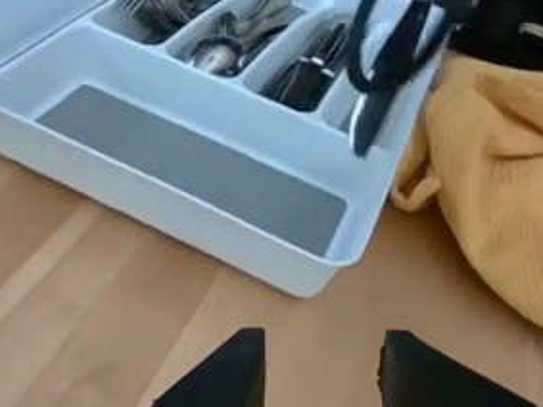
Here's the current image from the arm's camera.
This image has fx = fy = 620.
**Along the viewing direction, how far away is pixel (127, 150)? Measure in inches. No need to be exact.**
16 in

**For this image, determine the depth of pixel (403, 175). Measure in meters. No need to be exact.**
0.42 m

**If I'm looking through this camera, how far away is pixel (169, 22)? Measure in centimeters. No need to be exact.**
50 cm

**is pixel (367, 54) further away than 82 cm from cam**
Nope

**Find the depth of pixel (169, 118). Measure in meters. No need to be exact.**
0.45 m

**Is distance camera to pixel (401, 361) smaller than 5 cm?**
Nope

